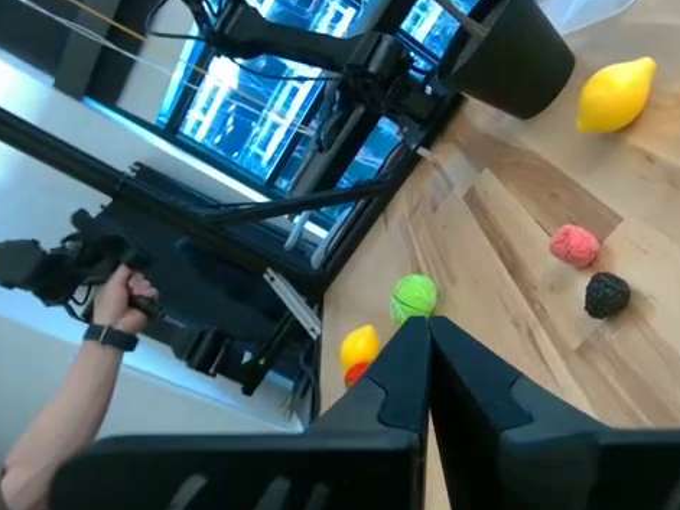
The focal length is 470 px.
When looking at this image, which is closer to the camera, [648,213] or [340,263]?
[648,213]

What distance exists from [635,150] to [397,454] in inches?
13.86

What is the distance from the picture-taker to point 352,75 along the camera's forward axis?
688 mm

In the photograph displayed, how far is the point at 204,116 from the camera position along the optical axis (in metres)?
3.491

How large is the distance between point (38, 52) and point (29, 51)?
0.052 m

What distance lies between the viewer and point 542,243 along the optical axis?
1.161ft

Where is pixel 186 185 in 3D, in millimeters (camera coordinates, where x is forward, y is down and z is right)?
(3618, -517, -1129)

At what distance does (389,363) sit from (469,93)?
17.09 inches

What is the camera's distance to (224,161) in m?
3.614

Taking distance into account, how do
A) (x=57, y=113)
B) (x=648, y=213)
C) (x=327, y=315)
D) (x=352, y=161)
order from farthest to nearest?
1. (x=57, y=113)
2. (x=352, y=161)
3. (x=327, y=315)
4. (x=648, y=213)

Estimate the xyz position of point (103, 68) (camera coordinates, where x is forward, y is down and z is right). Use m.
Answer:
(3.378, -1.283, -1.619)

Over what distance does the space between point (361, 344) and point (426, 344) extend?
423 mm

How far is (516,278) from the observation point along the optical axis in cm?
36.4

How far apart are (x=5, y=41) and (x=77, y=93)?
49.8cm

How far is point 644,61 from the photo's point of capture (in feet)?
1.044

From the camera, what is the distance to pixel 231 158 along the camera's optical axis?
3.606 m

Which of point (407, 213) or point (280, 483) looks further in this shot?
point (407, 213)

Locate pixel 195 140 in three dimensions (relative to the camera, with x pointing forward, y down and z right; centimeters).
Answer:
(356.2, -84.1, -105.0)

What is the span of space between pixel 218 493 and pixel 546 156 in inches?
17.19

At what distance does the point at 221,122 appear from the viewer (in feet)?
11.492

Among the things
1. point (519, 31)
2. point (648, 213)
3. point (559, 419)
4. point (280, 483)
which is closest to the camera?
point (280, 483)

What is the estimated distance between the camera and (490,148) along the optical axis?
0.528m

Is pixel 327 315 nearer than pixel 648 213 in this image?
No
